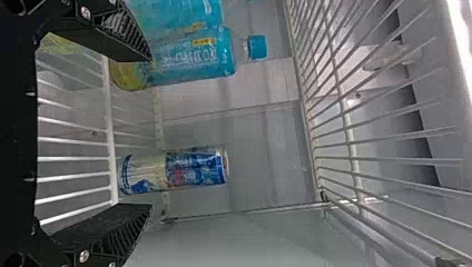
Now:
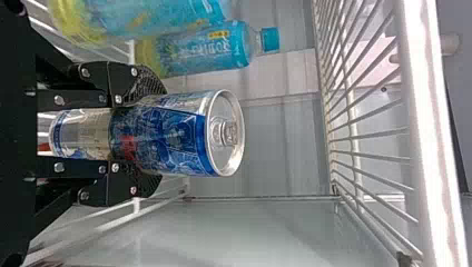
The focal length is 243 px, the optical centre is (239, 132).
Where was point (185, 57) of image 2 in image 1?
[167, 65]
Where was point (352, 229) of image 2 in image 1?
[358, 236]
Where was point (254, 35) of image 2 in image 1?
[241, 42]
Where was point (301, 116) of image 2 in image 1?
[283, 124]
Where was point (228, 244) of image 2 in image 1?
out of view
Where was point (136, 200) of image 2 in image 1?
hidden
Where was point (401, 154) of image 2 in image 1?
[379, 156]
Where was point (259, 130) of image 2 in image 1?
[242, 141]
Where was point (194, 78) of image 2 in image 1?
[169, 89]
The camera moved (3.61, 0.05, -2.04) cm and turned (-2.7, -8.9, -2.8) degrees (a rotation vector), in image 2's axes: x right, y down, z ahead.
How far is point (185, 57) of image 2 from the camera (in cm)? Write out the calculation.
In image 1: (167, 65)
Lens distortion: small
With the camera's turn undone = (167, 65) rotated by (2.7, 8.9, 2.8) degrees = (209, 52)
Shift in x = 209 - 185 = 24 px
Pixels from centre = 209 - 239 = -30 px
Depth = (focal length * move right - pixels from centre * move ahead) / shift = (243 * 3.61 - (-30) * (-2.04)) / 24 = (877.23 - 61.2) / 24 = 816.03 / 24 = 34.0 cm
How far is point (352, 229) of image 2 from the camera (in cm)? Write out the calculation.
In image 1: (358, 236)
Lens distortion: small
With the camera's turn undone = (358, 236) rotated by (2.7, 8.9, 2.8) degrees = (400, 239)
Shift in x = 400 - 352 = 48 px
Pixels from centre = 400 - 239 = 161 px
Depth = (focal length * move right - pixels from centre * move ahead) / shift = (243 * 3.61 - 161 * (-2.04)) / 48 = (877.23 - (-328.44)) / 48 = 1205.67 / 48 = 25.1 cm
